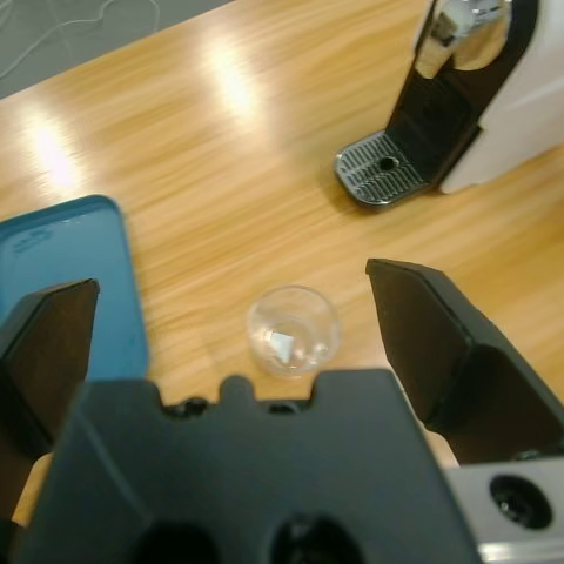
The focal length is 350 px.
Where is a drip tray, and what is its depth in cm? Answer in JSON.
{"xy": [373, 169], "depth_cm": 37.4}
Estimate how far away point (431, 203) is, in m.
0.384
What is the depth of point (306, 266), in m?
0.374
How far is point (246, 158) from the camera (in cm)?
42.3
